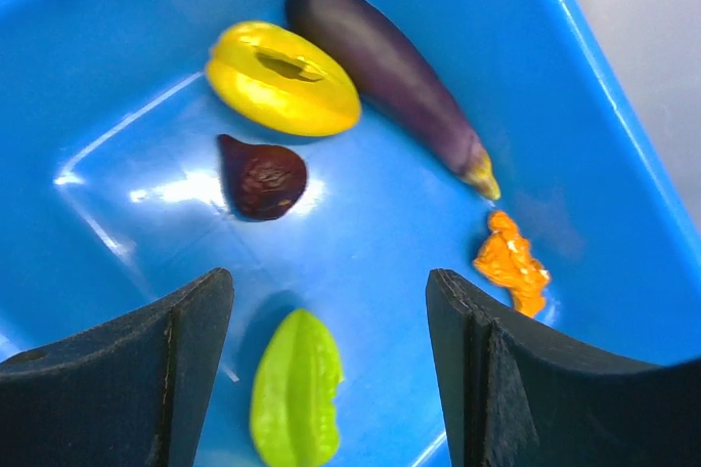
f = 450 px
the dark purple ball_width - 5.2 cm
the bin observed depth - 26.1 cm
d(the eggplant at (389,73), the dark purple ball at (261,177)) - 10.6 cm
